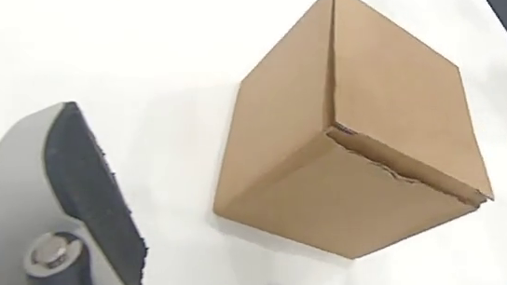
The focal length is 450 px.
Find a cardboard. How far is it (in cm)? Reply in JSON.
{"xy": [351, 148], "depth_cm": 15.0}
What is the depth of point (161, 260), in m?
0.174
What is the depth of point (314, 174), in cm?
16.2
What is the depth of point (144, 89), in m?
0.206
